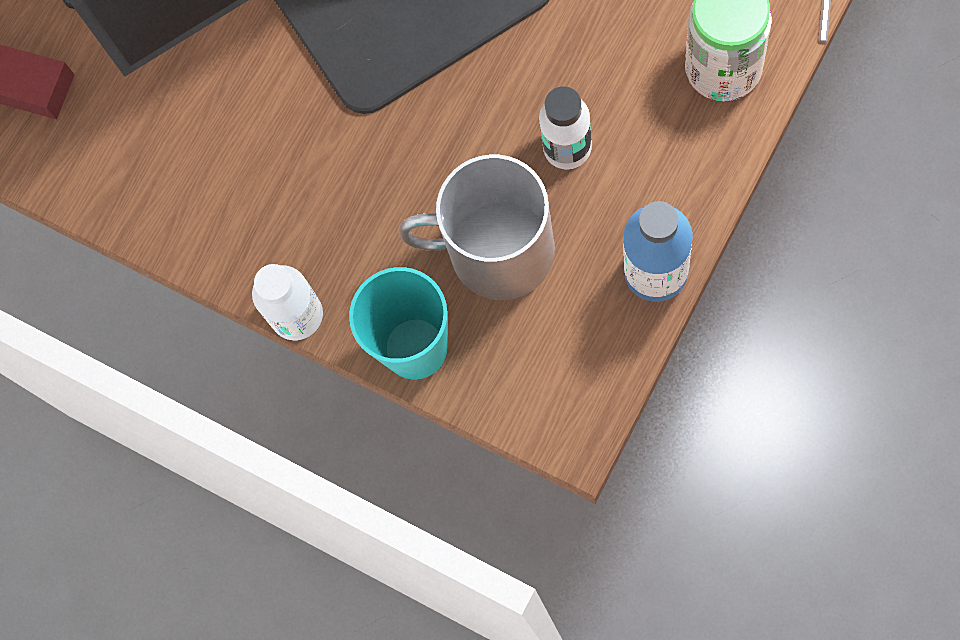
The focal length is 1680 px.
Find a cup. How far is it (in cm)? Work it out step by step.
Pixel: (401, 321)
Endpoints: (398, 267), (398, 374)
Apparent span = 374 − 267 = 107 px
Physical span ≈ 8.7 cm
Distance = focal length × physical span ÷ apparent span = 1680 × 8.7 ÷ 107 = 136.6 cm
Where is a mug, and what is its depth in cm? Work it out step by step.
Pixel: (491, 226)
Endpoints: (456, 273), (531, 170)
Apparent span = √((531 − 456)² + (273 − 170)²) = 127 px
Physical span ≈ 10.8 cm
Distance = focal length × physical span ÷ apparent span = 1680 × 10.8 ÷ 127 = 142.9 cm
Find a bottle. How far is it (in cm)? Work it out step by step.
Pixel: (287, 301)
Endpoints: (263, 316), (309, 286)
Apparent span = √((309 − 263)² + (316 − 286)²) = 55 px
Physical span ≈ 4.5 cm
Distance = focal length × physical span ÷ apparent span = 1680 × 4.5 ÷ 55 = 137.5 cm
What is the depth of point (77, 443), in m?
2.218
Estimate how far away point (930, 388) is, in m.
2.138
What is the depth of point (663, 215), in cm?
129.4
